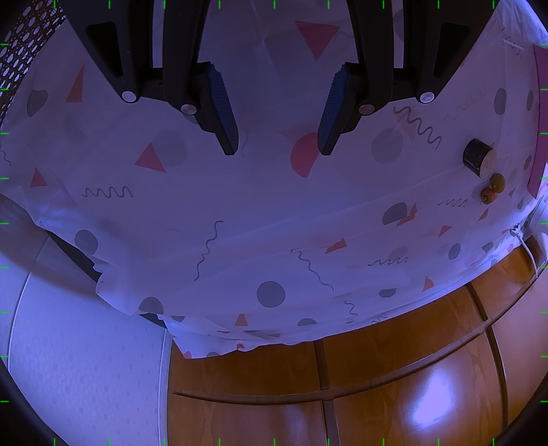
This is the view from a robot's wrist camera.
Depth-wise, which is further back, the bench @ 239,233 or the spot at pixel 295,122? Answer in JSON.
{"value": "bench @ 239,233"}

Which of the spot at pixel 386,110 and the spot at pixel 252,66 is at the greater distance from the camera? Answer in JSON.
{"value": "spot at pixel 386,110"}

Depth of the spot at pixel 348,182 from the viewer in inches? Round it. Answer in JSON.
{"value_in": 6}

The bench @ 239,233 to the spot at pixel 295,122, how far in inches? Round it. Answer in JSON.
{"value_in": 4}

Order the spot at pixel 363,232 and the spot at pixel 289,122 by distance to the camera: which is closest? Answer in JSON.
{"value": "spot at pixel 289,122"}

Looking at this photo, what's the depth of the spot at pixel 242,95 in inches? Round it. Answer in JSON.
{"value_in": 5}

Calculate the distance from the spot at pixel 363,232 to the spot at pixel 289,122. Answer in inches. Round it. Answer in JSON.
{"value_in": 5}

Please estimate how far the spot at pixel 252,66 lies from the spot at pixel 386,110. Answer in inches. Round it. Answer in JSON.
{"value_in": 4}

